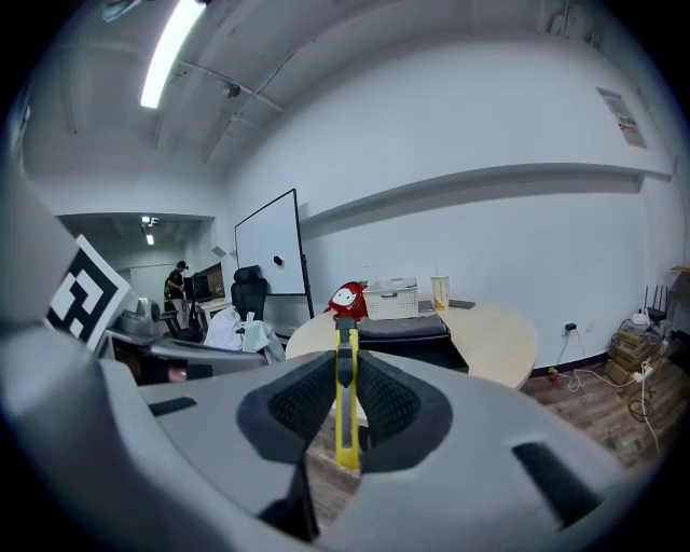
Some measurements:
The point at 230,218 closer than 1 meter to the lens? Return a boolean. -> false
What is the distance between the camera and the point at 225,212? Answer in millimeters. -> 2444 millimeters
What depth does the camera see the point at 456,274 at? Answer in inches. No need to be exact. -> 38 inches
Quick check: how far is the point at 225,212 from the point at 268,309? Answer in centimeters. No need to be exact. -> 198 centimeters
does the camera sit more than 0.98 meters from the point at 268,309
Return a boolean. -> true
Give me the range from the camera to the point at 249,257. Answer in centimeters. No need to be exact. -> 172 centimeters
